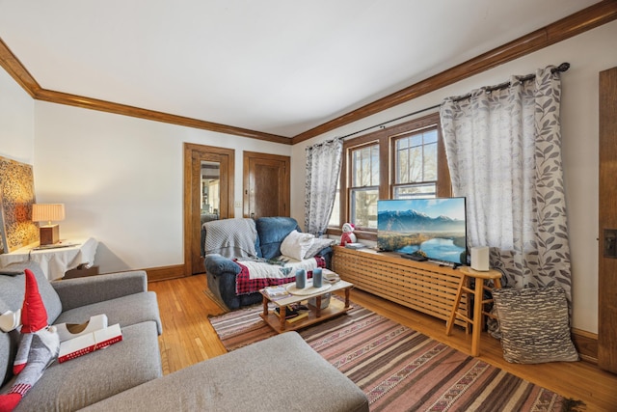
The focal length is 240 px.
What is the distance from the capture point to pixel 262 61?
2.32 m

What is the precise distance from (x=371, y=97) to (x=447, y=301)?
2527 mm

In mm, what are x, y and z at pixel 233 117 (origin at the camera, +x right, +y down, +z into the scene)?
(-1183, -1404, 3820)

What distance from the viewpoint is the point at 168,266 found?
3.75 m

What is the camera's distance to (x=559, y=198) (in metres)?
1.83

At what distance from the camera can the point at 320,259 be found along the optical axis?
333 centimetres

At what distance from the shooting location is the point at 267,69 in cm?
247

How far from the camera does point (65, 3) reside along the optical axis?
5.40ft

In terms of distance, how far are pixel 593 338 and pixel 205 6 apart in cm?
364

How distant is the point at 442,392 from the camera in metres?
1.51

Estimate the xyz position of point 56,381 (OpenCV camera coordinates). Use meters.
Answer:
(-1.06, 0.74, 1.02)

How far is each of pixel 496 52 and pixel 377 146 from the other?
1.56m

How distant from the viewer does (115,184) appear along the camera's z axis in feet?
11.1

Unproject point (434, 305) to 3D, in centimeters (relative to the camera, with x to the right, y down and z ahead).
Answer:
(125, 98, 239)

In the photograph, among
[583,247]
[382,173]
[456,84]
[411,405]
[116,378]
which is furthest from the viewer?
[382,173]

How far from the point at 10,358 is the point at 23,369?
9cm

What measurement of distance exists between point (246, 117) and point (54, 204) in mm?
2596

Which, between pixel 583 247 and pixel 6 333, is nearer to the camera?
pixel 6 333

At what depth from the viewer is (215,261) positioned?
2.62 m

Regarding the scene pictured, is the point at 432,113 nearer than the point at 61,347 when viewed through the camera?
No

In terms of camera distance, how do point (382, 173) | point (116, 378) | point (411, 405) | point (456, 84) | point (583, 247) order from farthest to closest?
point (382, 173) → point (456, 84) → point (583, 247) → point (411, 405) → point (116, 378)

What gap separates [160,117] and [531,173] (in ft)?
14.8

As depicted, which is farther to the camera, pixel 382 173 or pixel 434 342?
pixel 382 173
